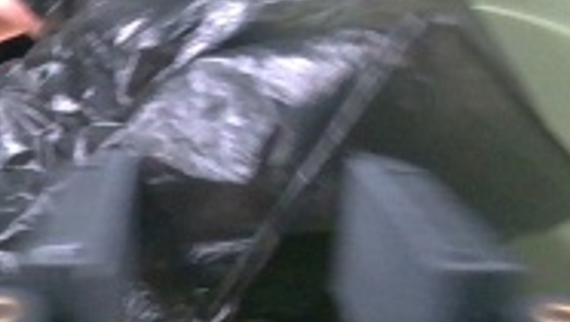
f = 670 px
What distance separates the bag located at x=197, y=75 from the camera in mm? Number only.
140
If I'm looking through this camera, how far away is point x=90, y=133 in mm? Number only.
152
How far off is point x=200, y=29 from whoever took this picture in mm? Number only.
156
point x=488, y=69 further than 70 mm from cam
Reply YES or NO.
YES.
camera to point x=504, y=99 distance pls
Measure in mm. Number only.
170
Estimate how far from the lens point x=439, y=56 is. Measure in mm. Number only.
151
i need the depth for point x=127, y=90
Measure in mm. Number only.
152
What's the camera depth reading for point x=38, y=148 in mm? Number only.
158
